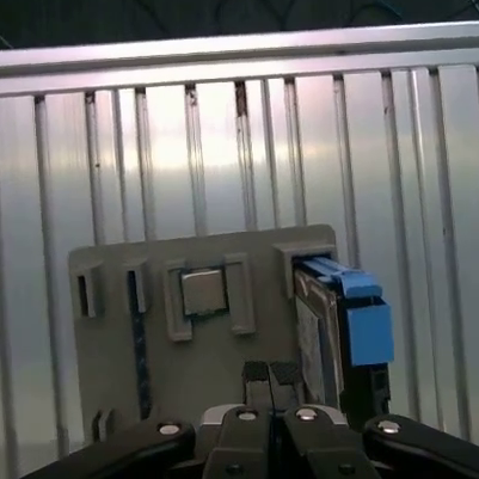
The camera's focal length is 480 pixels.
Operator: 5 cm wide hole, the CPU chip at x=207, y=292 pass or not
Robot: Yes.
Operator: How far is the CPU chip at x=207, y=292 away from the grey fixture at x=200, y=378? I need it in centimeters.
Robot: 6.8 cm.
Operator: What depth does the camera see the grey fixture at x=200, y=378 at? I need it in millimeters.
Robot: 362 mm.
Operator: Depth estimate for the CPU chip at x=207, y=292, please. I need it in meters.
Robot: 0.356 m.
